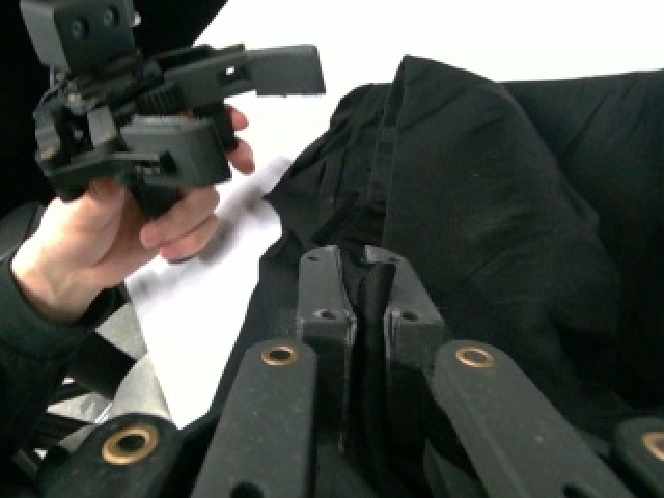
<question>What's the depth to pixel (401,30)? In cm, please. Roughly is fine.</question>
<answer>It's about 29 cm away.</answer>
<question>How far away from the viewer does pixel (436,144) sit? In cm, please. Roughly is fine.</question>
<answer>Roughly 16 cm.</answer>
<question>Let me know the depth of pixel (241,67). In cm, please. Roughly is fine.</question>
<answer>23 cm.</answer>
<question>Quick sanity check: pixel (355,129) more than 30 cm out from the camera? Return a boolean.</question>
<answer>False</answer>
